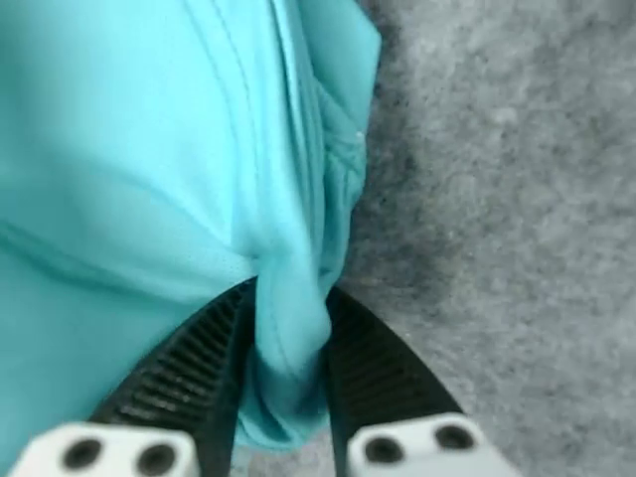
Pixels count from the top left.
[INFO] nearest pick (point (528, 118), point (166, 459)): point (166, 459)
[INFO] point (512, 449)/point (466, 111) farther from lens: point (512, 449)
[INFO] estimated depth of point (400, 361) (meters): 0.10
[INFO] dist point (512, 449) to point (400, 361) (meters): 0.05
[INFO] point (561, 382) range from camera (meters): 0.11
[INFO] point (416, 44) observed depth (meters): 0.10
